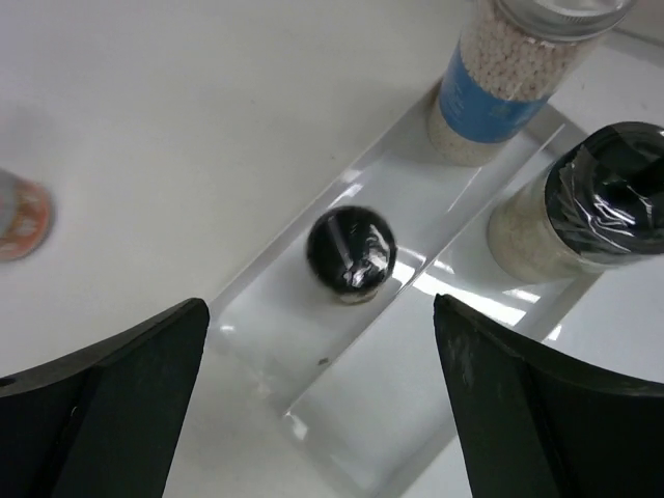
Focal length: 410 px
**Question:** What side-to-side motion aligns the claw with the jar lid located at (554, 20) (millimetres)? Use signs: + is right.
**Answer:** 89

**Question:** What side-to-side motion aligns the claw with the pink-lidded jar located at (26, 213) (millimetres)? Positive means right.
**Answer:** -200

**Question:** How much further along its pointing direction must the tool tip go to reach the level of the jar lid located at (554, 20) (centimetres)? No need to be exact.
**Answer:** 8

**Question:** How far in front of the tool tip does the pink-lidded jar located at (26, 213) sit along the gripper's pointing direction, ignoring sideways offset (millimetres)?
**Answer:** 114

